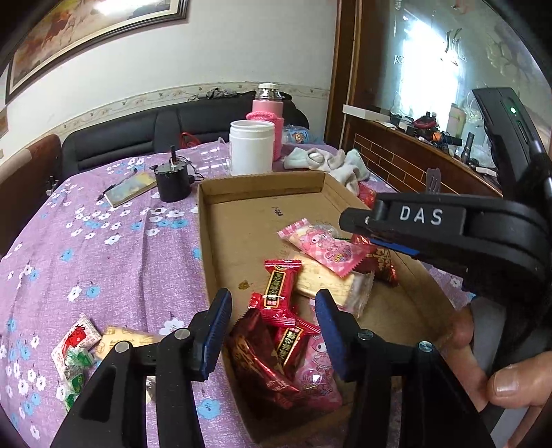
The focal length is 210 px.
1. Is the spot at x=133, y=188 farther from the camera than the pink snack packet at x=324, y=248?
yep
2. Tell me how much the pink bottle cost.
The photo doesn't show what the pink bottle cost, so I can't tell.
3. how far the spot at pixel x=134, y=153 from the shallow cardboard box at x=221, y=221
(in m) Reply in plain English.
The spot at pixel x=134, y=153 and the shallow cardboard box at x=221, y=221 sit about 1.255 meters from each other.
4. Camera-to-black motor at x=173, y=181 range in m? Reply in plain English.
The distance between the camera and the black motor at x=173, y=181 comes out to 0.304 meters.
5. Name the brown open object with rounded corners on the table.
A tray or shallow bin
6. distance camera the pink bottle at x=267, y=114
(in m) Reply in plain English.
The depth at the pink bottle at x=267, y=114 is 0.396 meters.
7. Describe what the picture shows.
A black gripper reaches over a table with a purple floral tablecloth, where a brown bin holds several wrapped snacks and more packets lie to its left.
